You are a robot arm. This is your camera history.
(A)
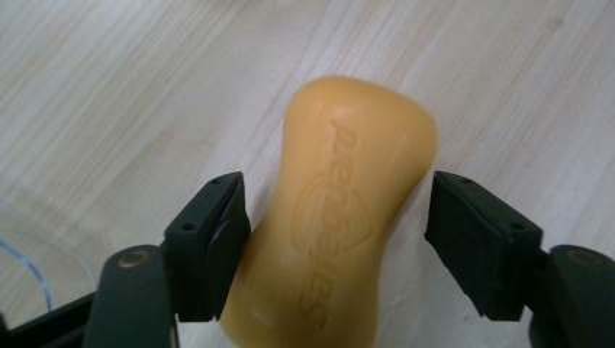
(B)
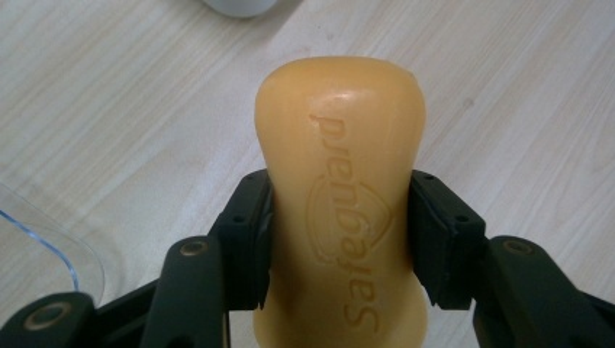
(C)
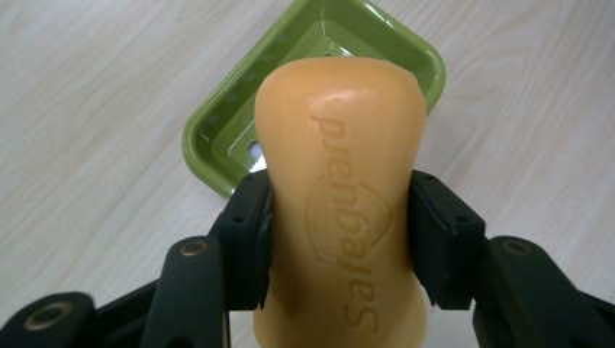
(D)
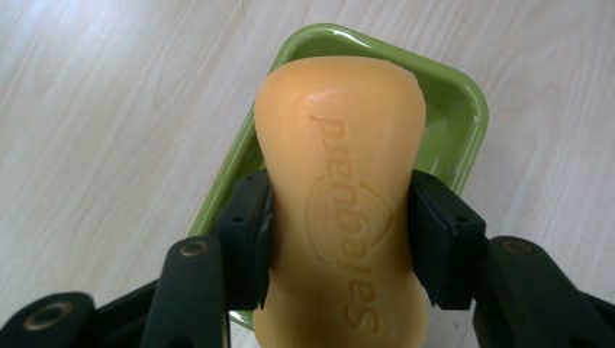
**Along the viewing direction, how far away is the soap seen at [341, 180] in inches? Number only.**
3.2

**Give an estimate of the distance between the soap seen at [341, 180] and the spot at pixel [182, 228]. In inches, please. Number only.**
4.5

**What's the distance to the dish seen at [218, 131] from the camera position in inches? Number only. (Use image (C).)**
6.6

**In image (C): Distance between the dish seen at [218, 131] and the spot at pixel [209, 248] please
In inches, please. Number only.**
4.4

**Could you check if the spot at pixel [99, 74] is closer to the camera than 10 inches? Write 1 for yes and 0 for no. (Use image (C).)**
1

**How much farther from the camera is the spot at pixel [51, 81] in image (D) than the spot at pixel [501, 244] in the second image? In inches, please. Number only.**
4.3

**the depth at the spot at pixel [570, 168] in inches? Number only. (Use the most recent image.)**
6.1

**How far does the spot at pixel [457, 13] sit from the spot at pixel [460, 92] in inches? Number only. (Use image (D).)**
2.8

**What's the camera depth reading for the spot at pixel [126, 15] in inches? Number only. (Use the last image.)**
7.2

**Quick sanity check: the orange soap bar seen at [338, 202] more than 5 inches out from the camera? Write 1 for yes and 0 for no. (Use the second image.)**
0

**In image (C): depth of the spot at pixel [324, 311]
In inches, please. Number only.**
3.3

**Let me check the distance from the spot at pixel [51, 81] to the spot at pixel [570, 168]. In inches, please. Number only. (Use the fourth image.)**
11.1

